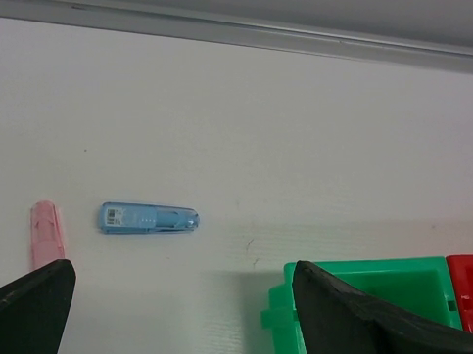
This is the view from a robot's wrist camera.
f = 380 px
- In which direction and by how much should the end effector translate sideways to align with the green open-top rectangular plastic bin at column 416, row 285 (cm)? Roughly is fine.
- right by 17 centimetres
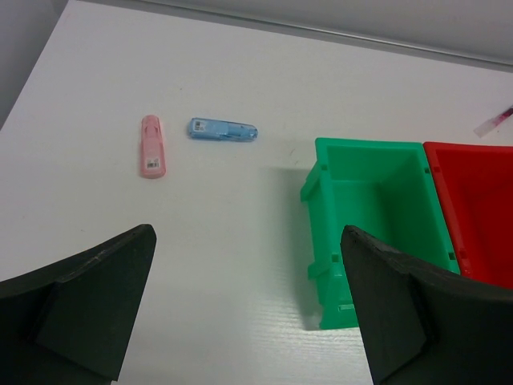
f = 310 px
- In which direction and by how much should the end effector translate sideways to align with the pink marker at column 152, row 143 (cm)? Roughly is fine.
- left by 12 centimetres
